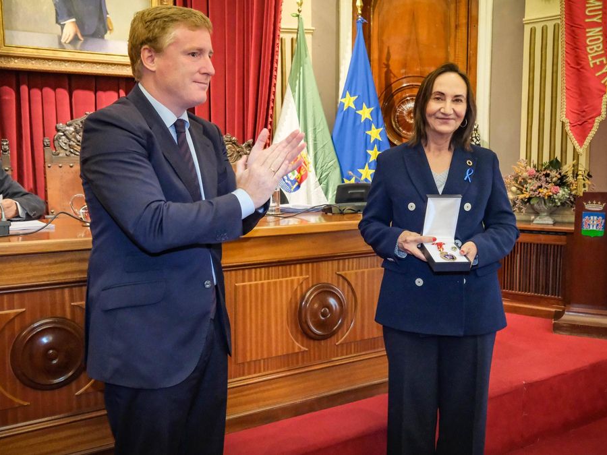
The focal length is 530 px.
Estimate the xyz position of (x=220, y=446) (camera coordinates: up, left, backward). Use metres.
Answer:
(-0.55, 0.21, -1.35)

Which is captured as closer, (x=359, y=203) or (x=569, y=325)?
(x=359, y=203)

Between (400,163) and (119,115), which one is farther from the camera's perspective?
(400,163)

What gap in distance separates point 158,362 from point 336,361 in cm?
124

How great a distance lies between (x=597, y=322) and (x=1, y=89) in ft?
13.1

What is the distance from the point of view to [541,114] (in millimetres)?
4217

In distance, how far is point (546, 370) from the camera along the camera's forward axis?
2538 mm

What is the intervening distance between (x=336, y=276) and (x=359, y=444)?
671mm

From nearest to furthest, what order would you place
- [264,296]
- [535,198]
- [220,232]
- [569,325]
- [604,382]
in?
[220,232], [264,296], [604,382], [569,325], [535,198]

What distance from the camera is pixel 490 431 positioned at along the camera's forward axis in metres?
2.26

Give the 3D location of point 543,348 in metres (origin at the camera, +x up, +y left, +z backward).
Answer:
(-0.67, -1.32, -2.91)

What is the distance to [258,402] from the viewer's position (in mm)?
2105

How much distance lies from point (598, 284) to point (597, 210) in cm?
46

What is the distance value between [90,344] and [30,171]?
9.30ft

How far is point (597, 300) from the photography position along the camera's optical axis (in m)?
3.29

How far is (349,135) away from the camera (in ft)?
14.3

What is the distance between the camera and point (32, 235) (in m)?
1.83

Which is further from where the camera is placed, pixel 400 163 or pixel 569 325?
pixel 569 325

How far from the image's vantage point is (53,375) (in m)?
1.70

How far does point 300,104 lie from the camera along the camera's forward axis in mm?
4298

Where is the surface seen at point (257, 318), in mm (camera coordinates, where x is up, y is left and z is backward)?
(-355, 180, -2088)

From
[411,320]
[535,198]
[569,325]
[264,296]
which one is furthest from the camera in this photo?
[535,198]

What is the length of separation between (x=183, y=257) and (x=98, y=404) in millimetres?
881
